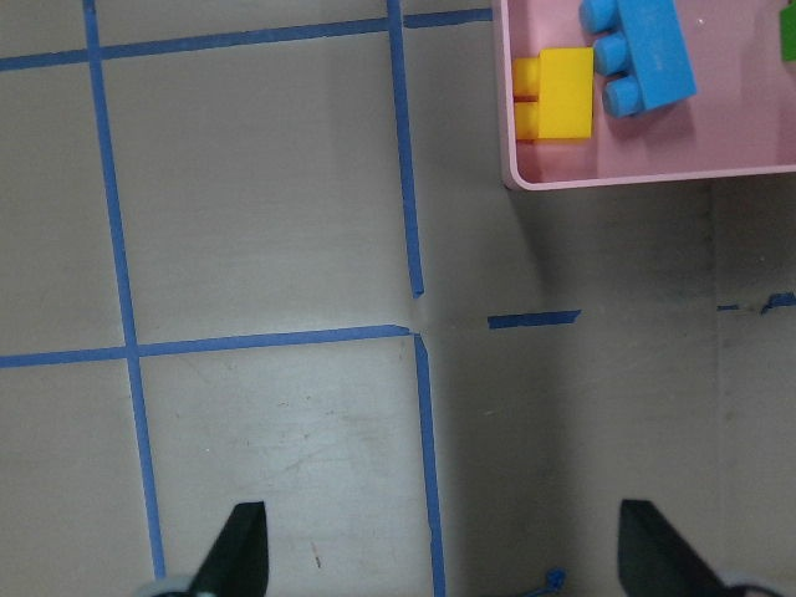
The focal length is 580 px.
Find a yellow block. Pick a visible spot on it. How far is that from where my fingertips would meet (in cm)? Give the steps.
Where the fingertips would meet: pixel (445, 507), depth ~ 16.0 cm
Yellow block: pixel (556, 80), depth ~ 41.9 cm
Forward = object depth - fingertip depth = 41.9 - 16.0 = 25.9 cm
Right of the fingertips ~ 10.0 cm
Down from the fingertips ~ -21.7 cm
Straight-line distance = sqrt(forward**2 + right**2 + down**2) = sqrt(25.9**2 + 10.0**2 + (-21.7)**2) = 35.2 cm
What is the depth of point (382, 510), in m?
0.49
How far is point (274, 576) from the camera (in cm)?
50.3
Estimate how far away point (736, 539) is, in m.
0.48
